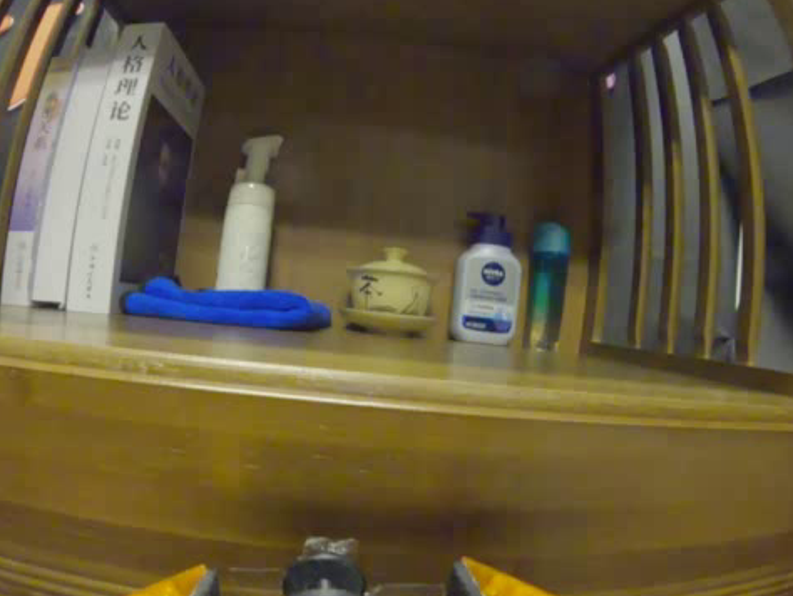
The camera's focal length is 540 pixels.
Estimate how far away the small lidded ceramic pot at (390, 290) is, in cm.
45.3
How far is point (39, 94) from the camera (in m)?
0.330
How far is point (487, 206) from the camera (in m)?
0.503
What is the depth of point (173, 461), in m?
0.159
